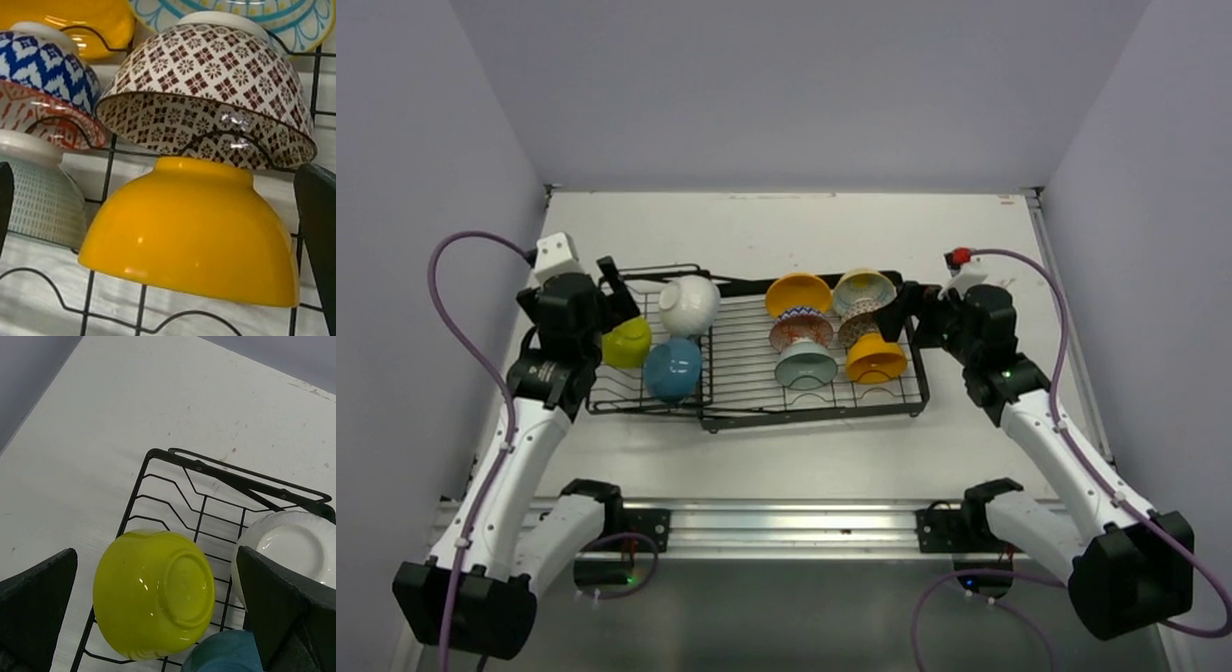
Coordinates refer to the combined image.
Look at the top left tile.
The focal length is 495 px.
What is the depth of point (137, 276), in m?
0.198
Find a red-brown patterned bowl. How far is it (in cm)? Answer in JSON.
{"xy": [205, 89], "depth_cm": 20.5}
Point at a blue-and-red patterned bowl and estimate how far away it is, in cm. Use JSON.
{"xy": [17, 85], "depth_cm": 26.0}
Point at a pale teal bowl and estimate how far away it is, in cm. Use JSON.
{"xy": [44, 197], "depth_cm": 26.8}
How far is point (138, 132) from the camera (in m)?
0.296
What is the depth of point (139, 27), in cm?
35.8
